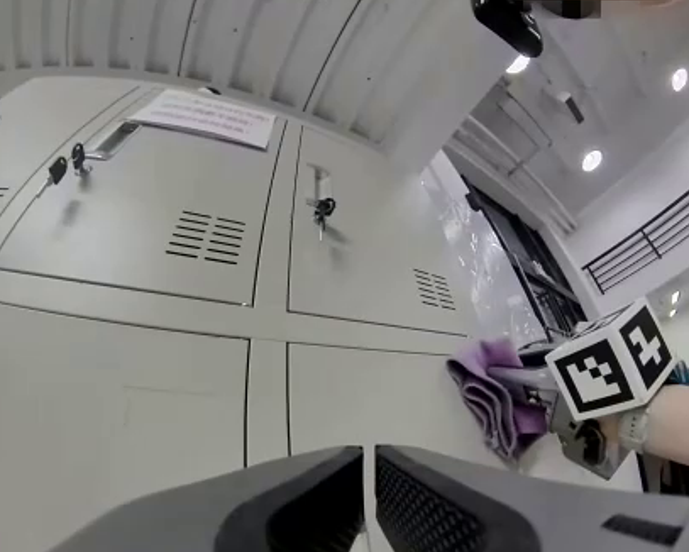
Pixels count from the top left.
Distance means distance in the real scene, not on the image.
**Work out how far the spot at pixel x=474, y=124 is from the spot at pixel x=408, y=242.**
4045 millimeters

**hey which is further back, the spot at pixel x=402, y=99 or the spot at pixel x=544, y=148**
the spot at pixel x=544, y=148

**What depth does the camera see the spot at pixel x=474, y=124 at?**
3289 millimeters

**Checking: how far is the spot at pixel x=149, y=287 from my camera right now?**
190 millimeters

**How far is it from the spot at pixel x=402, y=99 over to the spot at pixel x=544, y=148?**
3796 millimeters

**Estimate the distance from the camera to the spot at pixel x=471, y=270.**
587 millimeters

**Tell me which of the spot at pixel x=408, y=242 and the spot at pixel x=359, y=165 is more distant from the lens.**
the spot at pixel x=359, y=165

